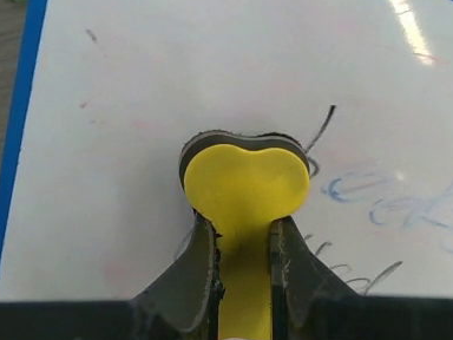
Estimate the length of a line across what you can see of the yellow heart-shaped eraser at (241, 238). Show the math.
Actual span ≈ 6.3 cm
Edge pixels: (237, 339), (246, 136)
Span in pixels = sqrt((246 - 237)^2 + (339 - 136)^2) = 203 px
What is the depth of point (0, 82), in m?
0.304
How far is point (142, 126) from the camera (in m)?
0.152
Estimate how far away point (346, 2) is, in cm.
13.7
